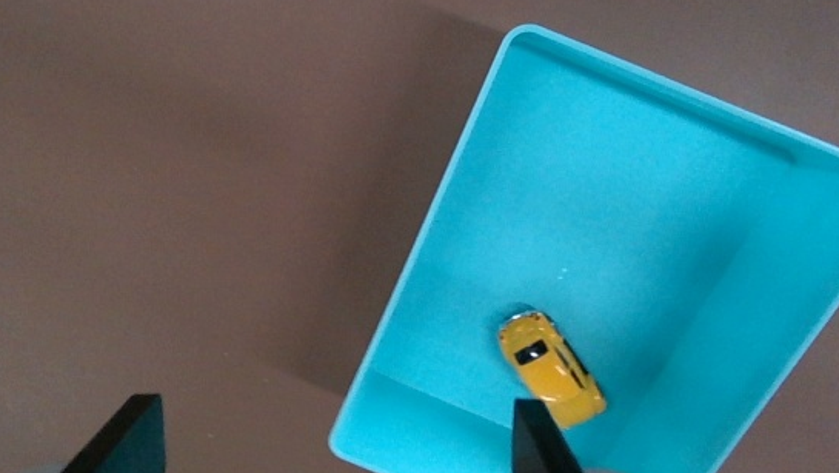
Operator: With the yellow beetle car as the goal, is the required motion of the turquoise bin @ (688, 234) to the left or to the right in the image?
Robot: Left.
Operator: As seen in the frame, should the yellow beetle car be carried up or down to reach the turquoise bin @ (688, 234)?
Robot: Up.
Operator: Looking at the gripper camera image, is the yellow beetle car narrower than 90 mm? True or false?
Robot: True.
